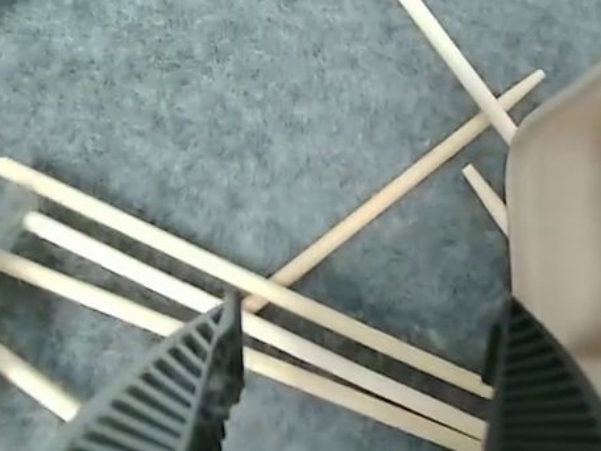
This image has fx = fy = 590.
(1) Give me the depth of the surface at <382, 280>.
Solution: 184 mm
(2) What is the depth value of the surface at <152, 318>?
Solution: 172 mm
(3) Is the surface at <216, 352> farther from the camera than the surface at <386, 139>, or is it the other way around?
Solution: the surface at <386, 139>
(4) What's the camera's distance to the surface at <77, 263>?
Solution: 176 mm
(5) depth of the surface at <368, 426>
Solution: 177 mm
(6) From this vantage point, how far off is the surface at <519, 286>?
Solution: 172 mm
(7) I want to know how far the surface at <77, 263> is from the surface at <152, 318>.
Solution: 28 mm
